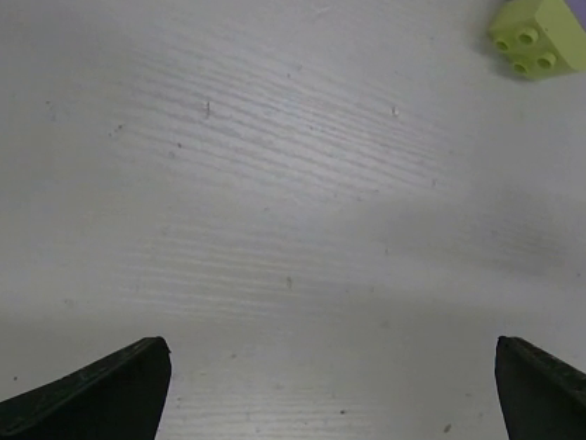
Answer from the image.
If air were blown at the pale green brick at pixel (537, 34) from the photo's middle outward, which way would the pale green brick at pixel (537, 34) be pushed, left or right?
Right
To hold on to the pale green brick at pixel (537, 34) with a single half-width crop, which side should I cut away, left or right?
Left
